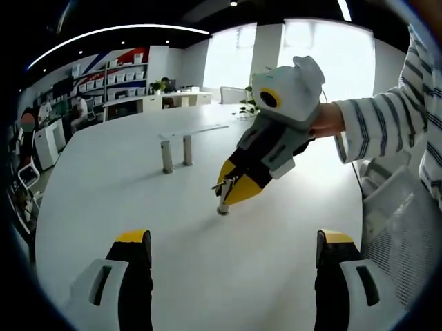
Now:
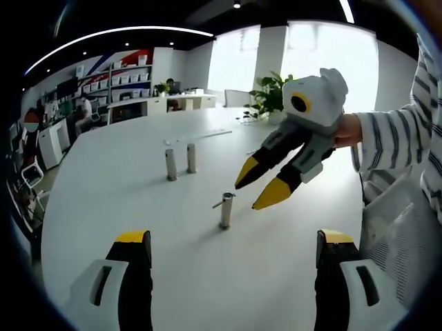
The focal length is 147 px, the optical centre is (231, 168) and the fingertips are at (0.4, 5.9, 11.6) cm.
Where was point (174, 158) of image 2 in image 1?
[170, 151]
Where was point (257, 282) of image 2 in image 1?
[257, 276]
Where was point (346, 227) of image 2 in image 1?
[345, 224]
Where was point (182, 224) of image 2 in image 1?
[179, 216]
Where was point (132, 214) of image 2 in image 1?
[128, 208]
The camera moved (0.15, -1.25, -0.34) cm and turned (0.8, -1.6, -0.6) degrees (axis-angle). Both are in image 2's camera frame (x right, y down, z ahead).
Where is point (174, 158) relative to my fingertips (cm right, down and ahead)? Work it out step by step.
Match in image 1: (170, 151)
Lens distortion: small
With the camera's turn undone = (170, 151) rotated by (-0.8, 1.6, 0.6) degrees = (175, 153)
Parallax in y = 153 − 158 = -5 px, too small to triangulate
Depth by eye ≈ 28.0 cm
Right of the camera ≈ -11.5 cm
Down from the camera ≈ -2.0 cm
From the fingertips = (right, down, depth) − fingertips = (-11.5, -2.0, 28.0) − (0.4, 5.9, 11.6) = (-11.9, -7.9, 16.4) cm
Between the fingers? no
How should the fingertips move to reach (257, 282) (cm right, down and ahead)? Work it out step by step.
Match in image 1: (257, 276)
Lens distortion: too large to triangulate
Depth by eye ≈ 14.0 cm
Right of the camera ≈ 3.2 cm
Down from the camera ≈ 14.2 cm
From the fingertips = (right, down, depth) − fingertips = (3.2, 14.2, 14.0) − (0.4, 5.9, 11.6) = (2.8, 8.3, 2.4) cm
Between the fingers? no
